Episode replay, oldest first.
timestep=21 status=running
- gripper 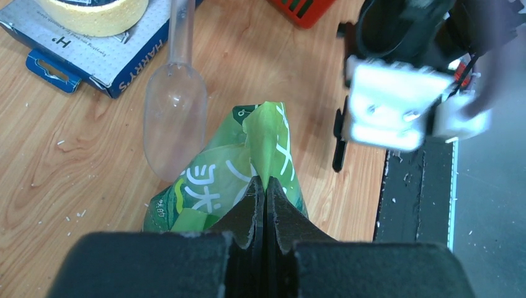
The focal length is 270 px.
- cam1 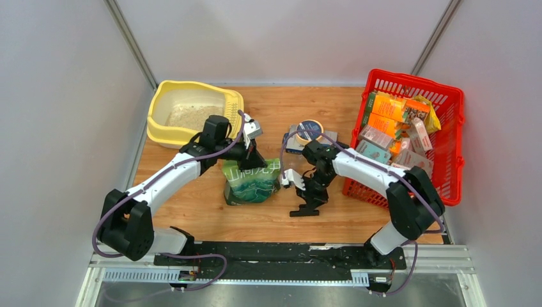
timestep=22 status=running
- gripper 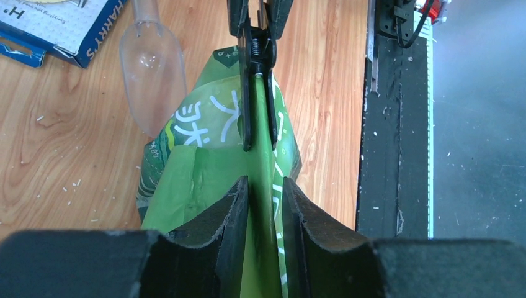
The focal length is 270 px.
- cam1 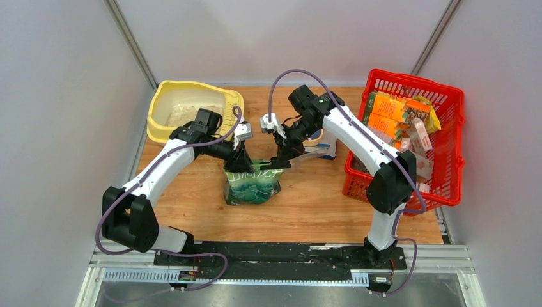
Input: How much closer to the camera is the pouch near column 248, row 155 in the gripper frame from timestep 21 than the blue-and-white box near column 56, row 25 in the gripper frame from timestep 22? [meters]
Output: 0.098 m
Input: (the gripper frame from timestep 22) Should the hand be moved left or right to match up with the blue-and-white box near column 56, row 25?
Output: Left
